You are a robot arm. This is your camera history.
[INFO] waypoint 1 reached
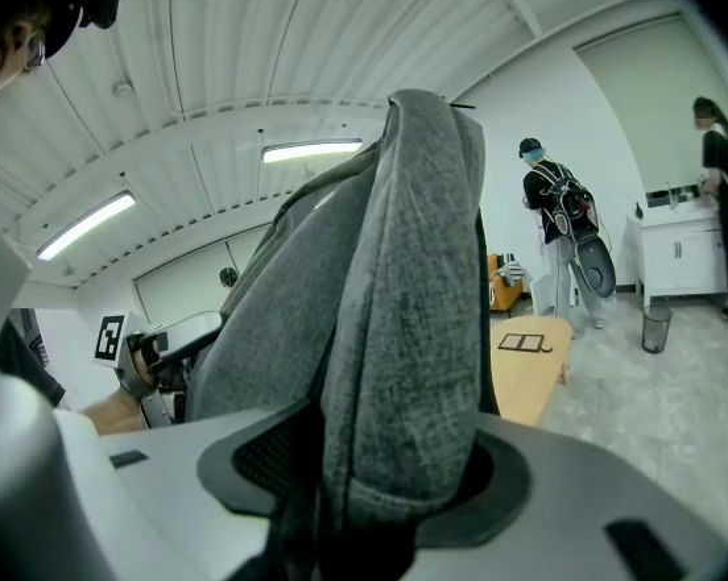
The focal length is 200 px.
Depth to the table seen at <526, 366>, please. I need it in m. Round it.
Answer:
Its depth is about 0.7 m.
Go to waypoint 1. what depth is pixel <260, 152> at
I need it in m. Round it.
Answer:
Close to 1.8 m.
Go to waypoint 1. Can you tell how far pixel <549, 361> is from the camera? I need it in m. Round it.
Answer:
Around 0.6 m.
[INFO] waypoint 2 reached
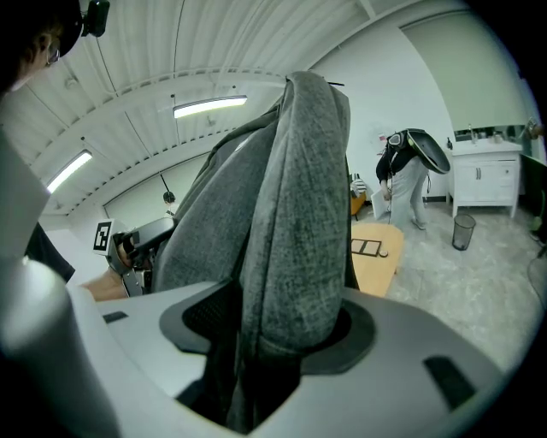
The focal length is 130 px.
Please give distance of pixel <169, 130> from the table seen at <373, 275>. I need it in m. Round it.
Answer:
3.1 m
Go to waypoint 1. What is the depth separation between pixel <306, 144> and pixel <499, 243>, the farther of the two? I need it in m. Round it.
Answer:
That's about 0.5 m.
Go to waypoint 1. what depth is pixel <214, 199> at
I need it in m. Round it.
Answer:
About 2.2 m from the camera.
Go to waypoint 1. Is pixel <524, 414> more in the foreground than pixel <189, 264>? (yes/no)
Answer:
yes
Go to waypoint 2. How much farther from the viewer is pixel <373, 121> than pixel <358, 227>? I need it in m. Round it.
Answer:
0.4 m, approximately.
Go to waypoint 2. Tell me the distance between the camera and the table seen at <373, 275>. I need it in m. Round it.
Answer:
Maybe 0.5 m.
